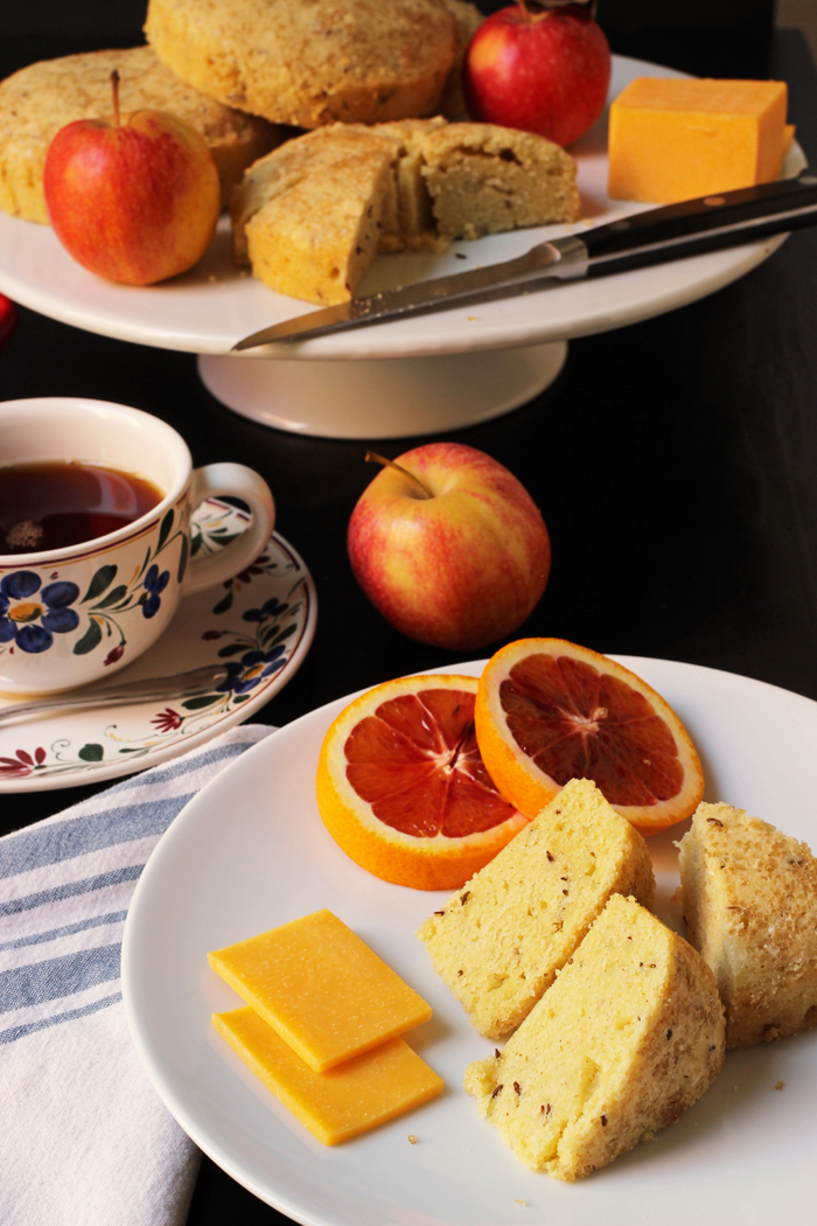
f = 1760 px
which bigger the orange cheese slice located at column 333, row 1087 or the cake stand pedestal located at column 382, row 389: the cake stand pedestal
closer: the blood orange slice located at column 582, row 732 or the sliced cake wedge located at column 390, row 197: the blood orange slice
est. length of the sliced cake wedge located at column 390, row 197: 13.8 centimetres
